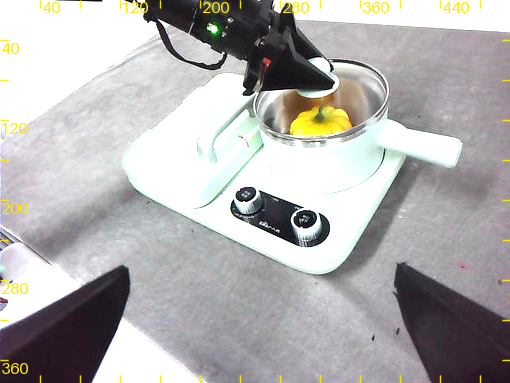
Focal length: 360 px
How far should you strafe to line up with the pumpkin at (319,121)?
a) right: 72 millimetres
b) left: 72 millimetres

a)

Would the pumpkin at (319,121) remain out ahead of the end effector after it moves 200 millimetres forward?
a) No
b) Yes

b)

